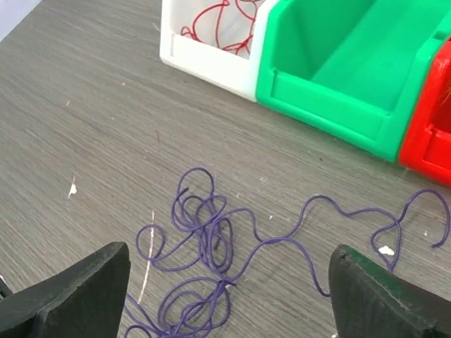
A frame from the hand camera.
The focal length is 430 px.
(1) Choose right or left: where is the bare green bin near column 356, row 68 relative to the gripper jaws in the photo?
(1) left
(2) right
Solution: (2) right
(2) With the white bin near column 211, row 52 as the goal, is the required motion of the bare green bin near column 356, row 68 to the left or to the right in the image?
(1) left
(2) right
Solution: (1) left
